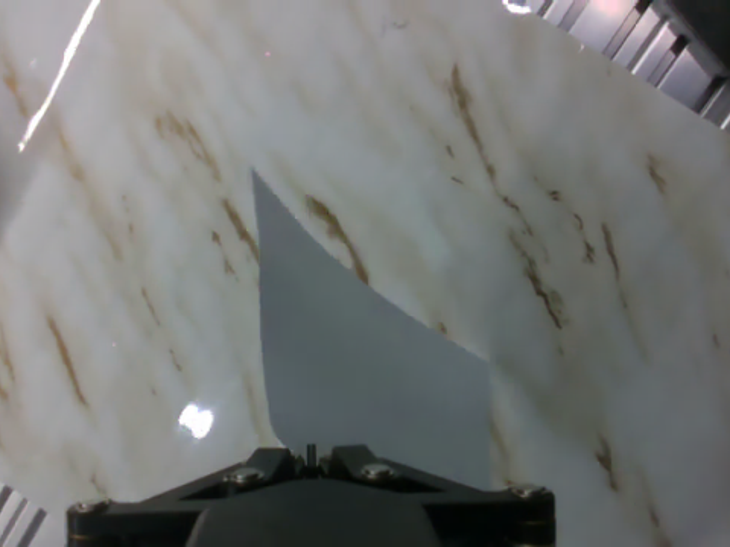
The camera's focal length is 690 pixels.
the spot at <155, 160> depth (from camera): 401 millimetres
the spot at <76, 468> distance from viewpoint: 433 millimetres
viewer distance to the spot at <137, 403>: 422 millimetres
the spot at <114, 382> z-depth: 421 millimetres
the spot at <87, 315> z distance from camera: 417 millimetres
